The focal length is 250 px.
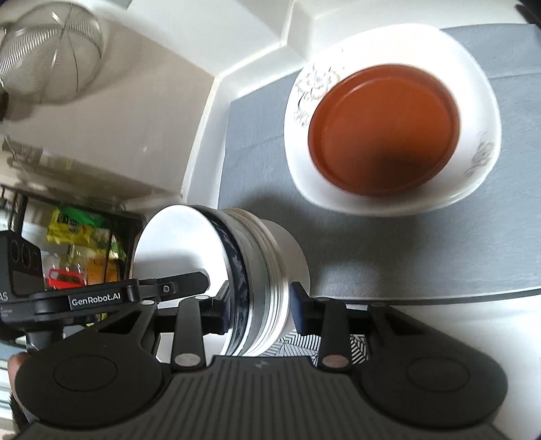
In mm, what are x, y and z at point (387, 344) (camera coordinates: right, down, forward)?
(36, 33, 61)

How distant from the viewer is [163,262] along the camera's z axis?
0.192 meters

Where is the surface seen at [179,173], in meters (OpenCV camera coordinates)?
(-0.122, -0.082, 0.359)

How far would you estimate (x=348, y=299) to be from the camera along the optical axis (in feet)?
0.700

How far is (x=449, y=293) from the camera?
155mm

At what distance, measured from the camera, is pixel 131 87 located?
0.922 feet

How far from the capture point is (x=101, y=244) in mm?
525

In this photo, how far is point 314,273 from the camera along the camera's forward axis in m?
0.243

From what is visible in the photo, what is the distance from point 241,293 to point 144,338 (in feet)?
0.220

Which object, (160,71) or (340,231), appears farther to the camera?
(160,71)

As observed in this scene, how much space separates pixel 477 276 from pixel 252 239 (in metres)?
0.174

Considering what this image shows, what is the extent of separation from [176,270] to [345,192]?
15.7 centimetres

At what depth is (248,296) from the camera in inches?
5.23

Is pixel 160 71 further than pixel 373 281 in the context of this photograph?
Yes

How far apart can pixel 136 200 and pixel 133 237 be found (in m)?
0.131

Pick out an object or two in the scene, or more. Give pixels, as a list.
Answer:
- wire strainer (51,54)

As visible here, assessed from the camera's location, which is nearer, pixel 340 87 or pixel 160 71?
pixel 340 87

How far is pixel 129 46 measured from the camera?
0.862ft
